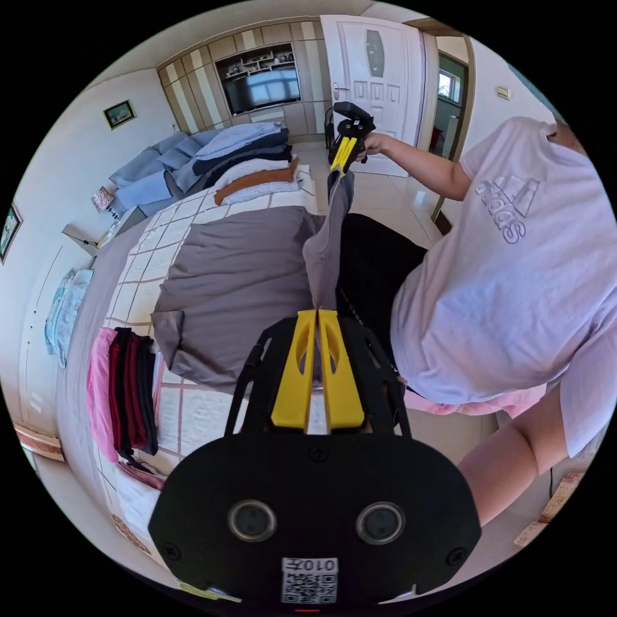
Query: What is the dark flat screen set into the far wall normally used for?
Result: It is normally used for watching programmes and videos.
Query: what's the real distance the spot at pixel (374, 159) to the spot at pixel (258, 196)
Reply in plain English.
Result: The distance separating the spot at pixel (374, 159) and the spot at pixel (258, 196) is roughly 195.5 centimeters.
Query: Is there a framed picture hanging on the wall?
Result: Yes, a framed picture hangs on the white wall on the left.
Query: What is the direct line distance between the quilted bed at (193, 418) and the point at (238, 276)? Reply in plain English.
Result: Measured in 3D, the distance from the quilted bed at (193, 418) to the point at (238, 276) is 40.4 centimeters.
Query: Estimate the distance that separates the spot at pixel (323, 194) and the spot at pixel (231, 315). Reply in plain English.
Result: The distance from the spot at pixel (323, 194) to the spot at pixel (231, 315) is 175.4 centimeters.
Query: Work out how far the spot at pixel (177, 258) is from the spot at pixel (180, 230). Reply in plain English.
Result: Measured point to point, the spot at pixel (177, 258) and the spot at pixel (180, 230) are 21.6 centimeters apart.
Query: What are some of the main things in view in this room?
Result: Bed, folded clothes, sofa, television, door, lamp, person, grippers
